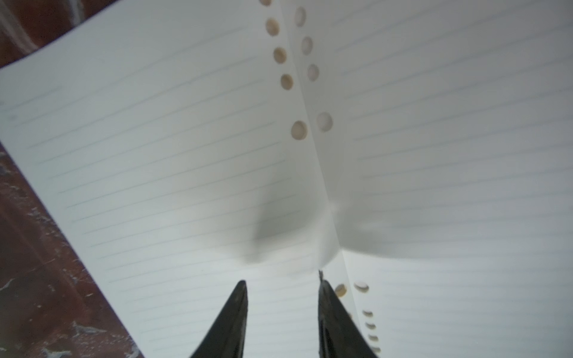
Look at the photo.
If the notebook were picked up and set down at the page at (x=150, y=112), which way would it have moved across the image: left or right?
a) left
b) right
a)
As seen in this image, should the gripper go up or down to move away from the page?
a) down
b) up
a)
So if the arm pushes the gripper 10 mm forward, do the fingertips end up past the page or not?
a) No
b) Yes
a)
